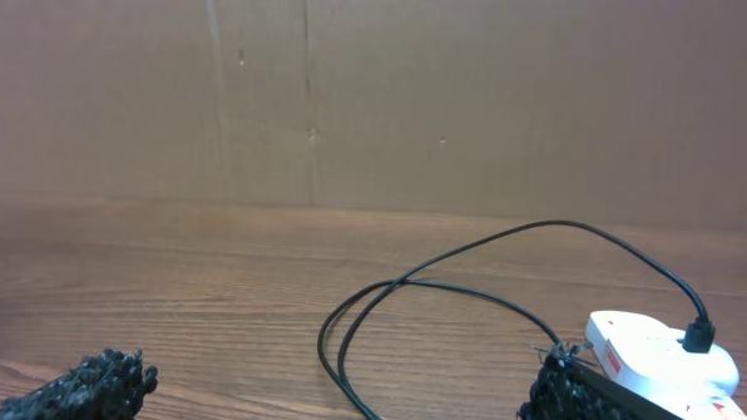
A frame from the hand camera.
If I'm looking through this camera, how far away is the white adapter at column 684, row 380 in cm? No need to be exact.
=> 26
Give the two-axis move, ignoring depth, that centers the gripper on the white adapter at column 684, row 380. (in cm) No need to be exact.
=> 22 right / 13 down
